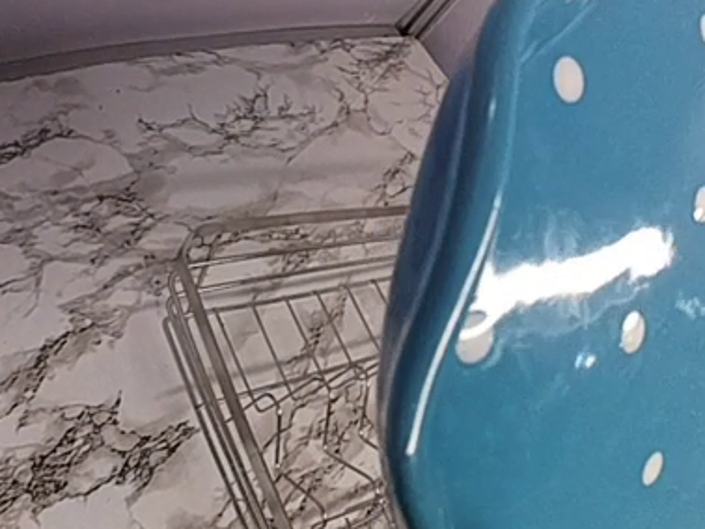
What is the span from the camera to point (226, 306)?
0.46m

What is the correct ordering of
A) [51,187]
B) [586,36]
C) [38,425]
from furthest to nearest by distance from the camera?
[51,187]
[38,425]
[586,36]

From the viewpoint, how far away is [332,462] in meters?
0.44

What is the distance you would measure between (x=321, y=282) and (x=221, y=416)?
0.512 ft

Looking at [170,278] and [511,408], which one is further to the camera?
[170,278]

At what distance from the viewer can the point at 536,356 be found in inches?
3.84

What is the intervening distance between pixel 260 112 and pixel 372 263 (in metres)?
0.18

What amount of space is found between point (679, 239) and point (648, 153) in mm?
21

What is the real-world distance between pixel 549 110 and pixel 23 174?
0.43 m

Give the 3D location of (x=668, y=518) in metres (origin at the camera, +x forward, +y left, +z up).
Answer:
(0.129, -0.076, -0.061)

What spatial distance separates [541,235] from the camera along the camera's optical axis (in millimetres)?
93

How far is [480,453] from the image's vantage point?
95mm

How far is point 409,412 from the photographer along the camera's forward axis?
0.07 metres

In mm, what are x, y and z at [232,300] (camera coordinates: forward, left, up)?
(466, 90, -27)

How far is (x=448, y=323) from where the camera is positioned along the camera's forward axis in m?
0.07

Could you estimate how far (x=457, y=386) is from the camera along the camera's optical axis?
0.09m

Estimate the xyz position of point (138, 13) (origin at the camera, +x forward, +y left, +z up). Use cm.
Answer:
(53.2, 19.8, 23.3)

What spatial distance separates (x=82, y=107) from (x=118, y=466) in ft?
0.96

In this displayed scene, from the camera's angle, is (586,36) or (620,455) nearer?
(586,36)

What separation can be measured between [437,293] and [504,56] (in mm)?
29

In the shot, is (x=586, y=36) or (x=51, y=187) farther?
(x=51, y=187)

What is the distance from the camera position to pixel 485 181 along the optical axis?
0.07m

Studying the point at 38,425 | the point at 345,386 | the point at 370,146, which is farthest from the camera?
the point at 370,146
